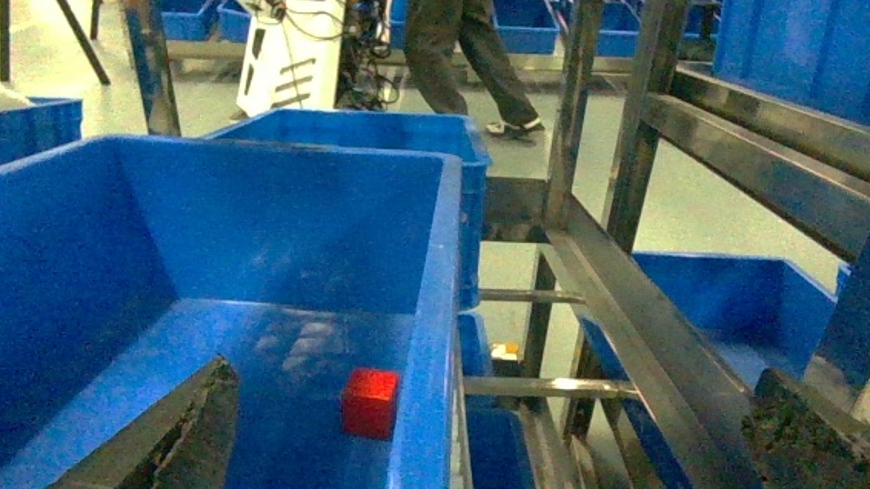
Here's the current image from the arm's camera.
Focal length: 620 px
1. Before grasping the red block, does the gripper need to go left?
yes
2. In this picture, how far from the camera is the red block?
~0.449 m
